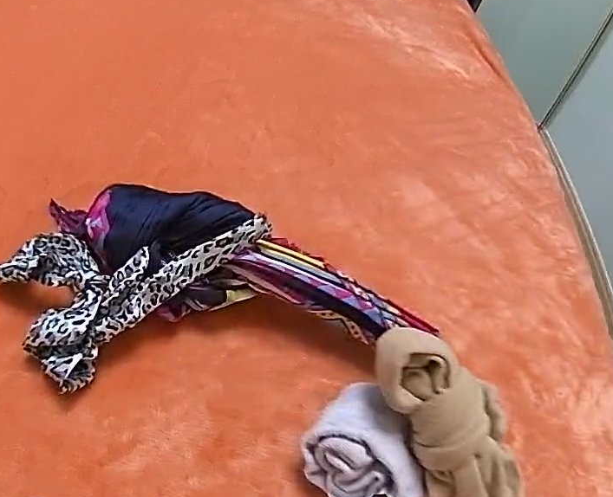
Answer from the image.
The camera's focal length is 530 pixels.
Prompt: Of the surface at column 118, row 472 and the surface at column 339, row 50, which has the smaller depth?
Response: The surface at column 118, row 472.

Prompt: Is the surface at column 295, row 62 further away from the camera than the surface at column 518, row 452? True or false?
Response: True.

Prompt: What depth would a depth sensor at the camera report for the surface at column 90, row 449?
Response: Approximately 0.197 m.

